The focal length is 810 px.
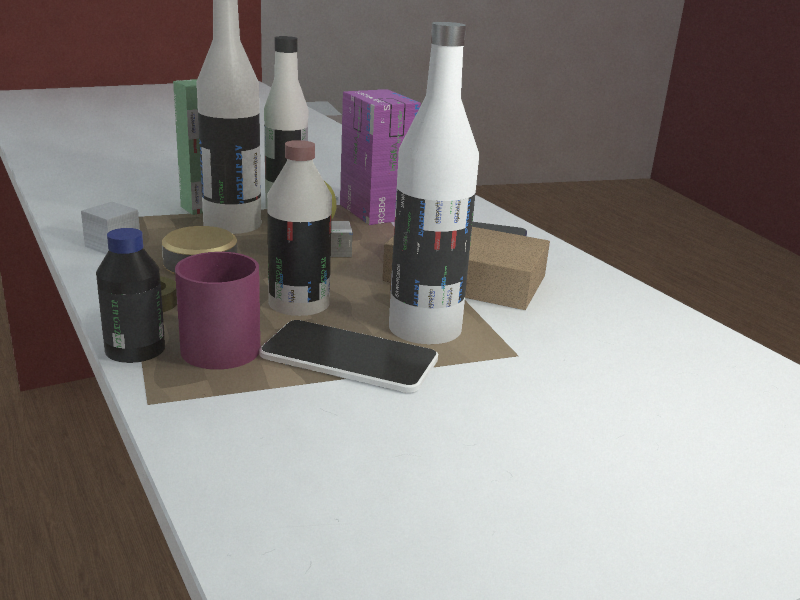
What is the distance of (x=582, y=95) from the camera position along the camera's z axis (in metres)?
3.793

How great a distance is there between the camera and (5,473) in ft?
5.700

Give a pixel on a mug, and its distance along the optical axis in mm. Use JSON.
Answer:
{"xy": [218, 309], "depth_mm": 721}

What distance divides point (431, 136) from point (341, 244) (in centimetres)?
29.2

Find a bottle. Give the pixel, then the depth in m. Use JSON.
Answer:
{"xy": [299, 235], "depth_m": 0.816}

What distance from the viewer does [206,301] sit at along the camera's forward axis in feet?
2.350

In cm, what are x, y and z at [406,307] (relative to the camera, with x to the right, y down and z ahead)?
(0.6, 0.7, 80.4)

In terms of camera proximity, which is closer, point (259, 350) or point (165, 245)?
point (259, 350)

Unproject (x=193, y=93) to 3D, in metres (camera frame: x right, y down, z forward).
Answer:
(-0.265, -0.265, 1.047)

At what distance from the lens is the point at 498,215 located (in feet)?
3.885

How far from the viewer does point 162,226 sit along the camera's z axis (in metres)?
1.066

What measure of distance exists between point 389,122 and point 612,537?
65.6cm

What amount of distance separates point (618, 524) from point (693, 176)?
11.486 feet

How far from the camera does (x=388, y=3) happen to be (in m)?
3.345

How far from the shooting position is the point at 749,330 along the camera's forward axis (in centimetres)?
257.9

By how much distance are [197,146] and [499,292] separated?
1.511 feet

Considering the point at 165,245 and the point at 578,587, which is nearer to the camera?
the point at 578,587

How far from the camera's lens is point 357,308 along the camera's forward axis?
878 millimetres

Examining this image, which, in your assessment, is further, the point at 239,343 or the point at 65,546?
the point at 65,546
